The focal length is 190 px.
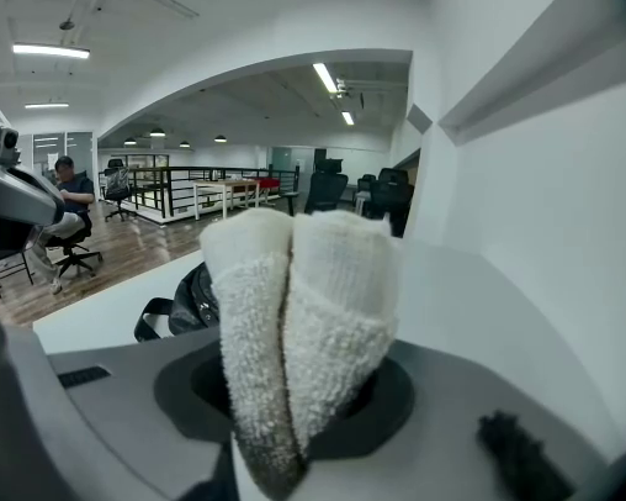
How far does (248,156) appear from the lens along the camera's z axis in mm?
4632

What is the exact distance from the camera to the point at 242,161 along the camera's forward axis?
4630 mm

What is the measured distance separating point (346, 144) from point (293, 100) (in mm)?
2094

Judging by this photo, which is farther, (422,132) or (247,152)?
(247,152)

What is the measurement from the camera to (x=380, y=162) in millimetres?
5070

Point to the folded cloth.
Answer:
[300,307]

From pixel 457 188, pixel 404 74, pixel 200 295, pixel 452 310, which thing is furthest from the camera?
pixel 404 74

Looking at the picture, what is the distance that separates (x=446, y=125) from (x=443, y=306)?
1.35 metres

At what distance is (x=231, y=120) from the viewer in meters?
4.15

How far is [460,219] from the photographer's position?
998mm

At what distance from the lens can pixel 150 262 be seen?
62.31 inches

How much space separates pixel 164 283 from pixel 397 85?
13.496ft

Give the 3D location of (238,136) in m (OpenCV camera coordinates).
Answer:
(-2.073, -3.233, 4.388)

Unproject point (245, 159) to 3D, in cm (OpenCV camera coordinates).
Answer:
(-188.3, -257.2, 464.7)

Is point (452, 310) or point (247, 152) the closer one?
point (452, 310)

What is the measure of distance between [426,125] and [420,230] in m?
0.84

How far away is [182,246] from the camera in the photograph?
2.04 meters

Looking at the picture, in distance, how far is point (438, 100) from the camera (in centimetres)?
98.3
